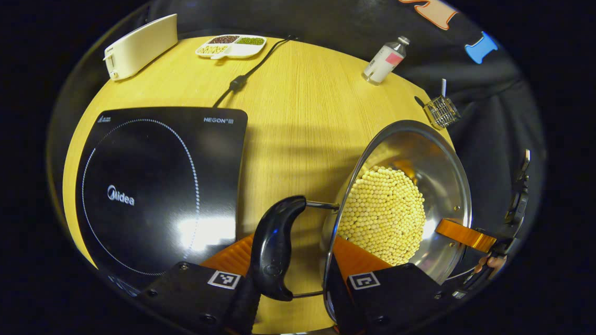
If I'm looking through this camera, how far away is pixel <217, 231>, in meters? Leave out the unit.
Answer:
0.120
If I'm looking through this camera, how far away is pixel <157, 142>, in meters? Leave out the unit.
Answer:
0.125
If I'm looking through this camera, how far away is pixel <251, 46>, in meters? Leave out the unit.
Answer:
0.284
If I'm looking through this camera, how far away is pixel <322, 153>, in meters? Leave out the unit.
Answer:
0.232
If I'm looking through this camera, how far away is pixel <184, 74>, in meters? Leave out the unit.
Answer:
0.226
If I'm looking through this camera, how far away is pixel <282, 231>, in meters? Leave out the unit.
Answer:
0.095
